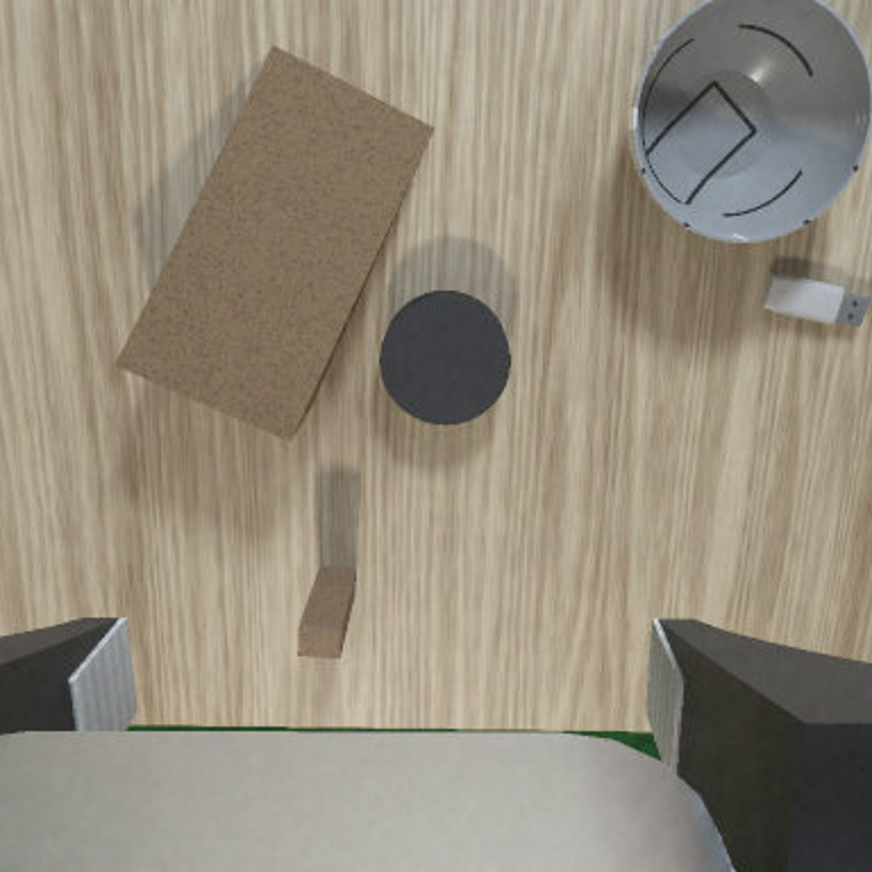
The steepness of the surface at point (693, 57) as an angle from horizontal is 40 deg.
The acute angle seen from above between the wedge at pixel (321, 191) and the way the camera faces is 22 deg.
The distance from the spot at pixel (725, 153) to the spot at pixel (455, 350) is 12.8 cm.
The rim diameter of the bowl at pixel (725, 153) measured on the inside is 8.0 cm.
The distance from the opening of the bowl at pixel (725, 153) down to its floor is 3.5 cm.
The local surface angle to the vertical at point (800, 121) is 50 deg.
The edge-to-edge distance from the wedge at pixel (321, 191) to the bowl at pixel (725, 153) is 7.3 cm.
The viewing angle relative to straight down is 17 deg.
